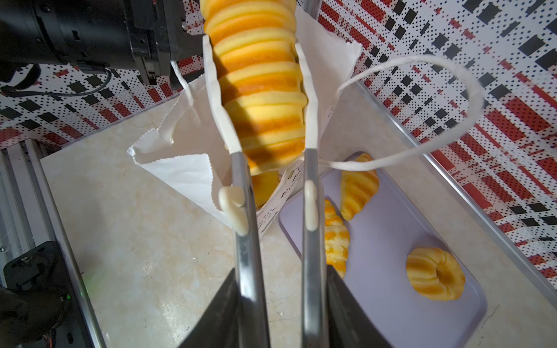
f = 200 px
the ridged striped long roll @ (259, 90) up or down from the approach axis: Up
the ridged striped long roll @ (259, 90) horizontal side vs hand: Left
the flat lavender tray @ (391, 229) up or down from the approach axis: Down
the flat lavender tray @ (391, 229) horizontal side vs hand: Right
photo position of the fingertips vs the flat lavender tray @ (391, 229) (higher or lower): Lower
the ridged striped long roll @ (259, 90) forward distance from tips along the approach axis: 2.0 inches
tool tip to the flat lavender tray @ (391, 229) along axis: 10.3 inches
